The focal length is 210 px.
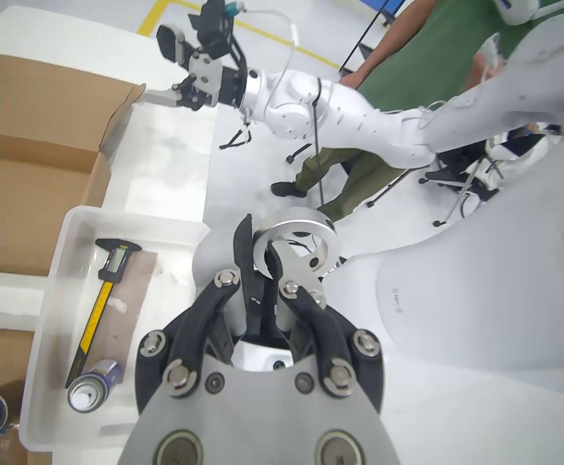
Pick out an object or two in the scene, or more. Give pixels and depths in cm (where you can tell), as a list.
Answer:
- clear plastic bin [66, 229]
- caliper [103, 299]: 33.0 cm
- small can [89, 386]: 22.3 cm
- metal ring [328, 230]

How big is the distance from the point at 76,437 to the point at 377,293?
525 millimetres

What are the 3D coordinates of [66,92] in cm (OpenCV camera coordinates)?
(-41.8, -29.8, 40.1)

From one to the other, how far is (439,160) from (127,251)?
291.3 centimetres

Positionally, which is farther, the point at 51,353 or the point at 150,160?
the point at 150,160

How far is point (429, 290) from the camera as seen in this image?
0.309 m

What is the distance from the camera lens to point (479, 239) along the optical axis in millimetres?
271

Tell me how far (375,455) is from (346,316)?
42.9 centimetres

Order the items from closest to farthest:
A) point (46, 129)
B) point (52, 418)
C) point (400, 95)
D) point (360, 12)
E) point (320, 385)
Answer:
point (320, 385) → point (52, 418) → point (46, 129) → point (400, 95) → point (360, 12)

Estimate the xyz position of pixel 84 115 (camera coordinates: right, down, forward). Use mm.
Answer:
(-348, -229, 379)

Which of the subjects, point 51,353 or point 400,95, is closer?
point 51,353

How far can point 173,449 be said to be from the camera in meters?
0.046

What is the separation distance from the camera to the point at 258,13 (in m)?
2.304

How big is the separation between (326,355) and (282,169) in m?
1.601

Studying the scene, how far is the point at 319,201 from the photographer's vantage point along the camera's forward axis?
5.260 ft

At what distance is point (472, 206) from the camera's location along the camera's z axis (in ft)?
7.590

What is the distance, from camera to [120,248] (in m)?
0.359

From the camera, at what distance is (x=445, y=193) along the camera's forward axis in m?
2.384
